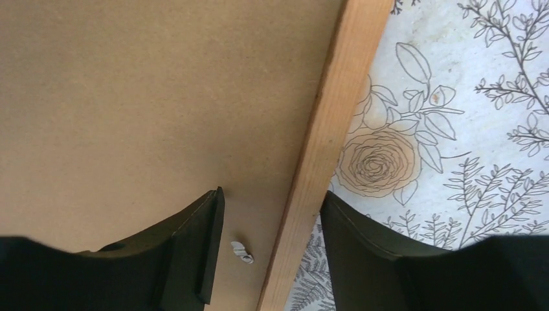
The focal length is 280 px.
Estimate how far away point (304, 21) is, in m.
0.108
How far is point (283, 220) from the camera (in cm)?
15.0
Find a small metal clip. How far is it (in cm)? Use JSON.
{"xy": [241, 251], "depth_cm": 17.5}
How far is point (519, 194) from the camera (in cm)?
12.8
